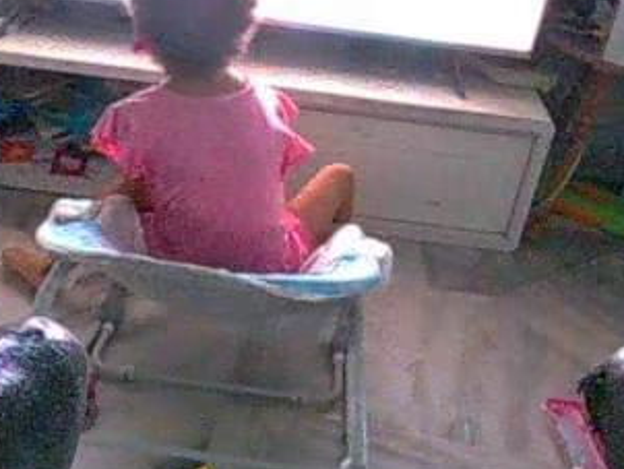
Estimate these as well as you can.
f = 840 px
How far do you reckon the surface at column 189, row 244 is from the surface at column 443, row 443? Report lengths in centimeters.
47.0

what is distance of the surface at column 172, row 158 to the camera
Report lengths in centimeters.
111.4

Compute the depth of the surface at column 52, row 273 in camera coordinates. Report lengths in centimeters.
97.0

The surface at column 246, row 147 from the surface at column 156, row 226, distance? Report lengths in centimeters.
18.1

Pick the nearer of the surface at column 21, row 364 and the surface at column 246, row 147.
surface at column 21, row 364

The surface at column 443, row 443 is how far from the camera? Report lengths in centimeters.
122.3

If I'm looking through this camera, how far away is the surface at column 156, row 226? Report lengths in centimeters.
117.6

